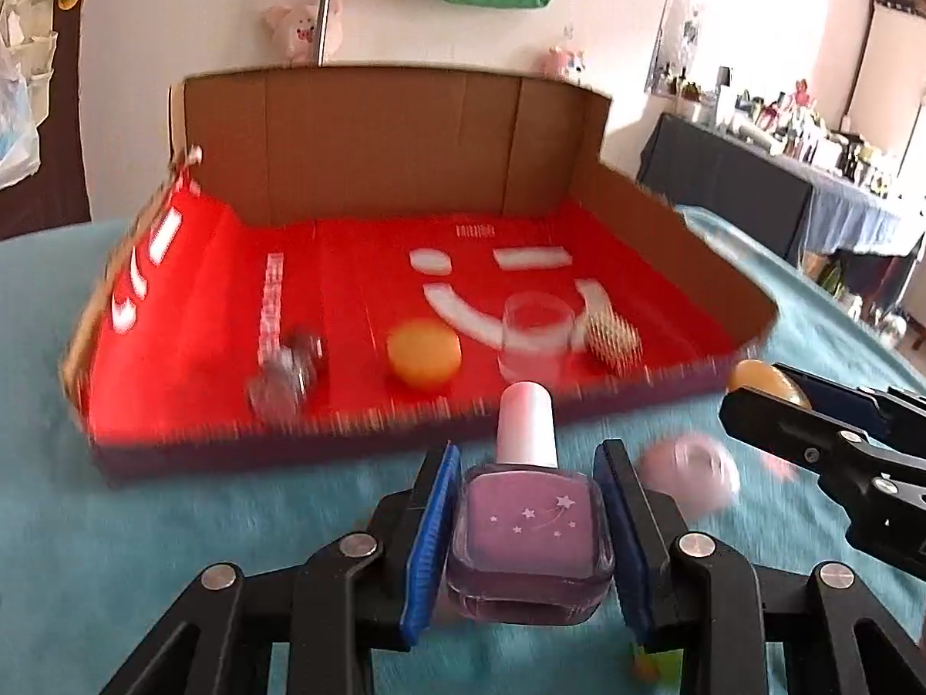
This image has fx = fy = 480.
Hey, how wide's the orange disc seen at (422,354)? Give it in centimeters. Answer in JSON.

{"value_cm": 3.8}

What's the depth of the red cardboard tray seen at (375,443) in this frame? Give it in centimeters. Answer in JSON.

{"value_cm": 18.2}

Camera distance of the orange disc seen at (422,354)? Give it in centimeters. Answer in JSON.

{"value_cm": 23.5}

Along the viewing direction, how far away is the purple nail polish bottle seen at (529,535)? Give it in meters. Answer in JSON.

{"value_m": 0.092}

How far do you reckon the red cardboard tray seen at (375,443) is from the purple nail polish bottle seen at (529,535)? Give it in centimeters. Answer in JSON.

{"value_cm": 10.9}

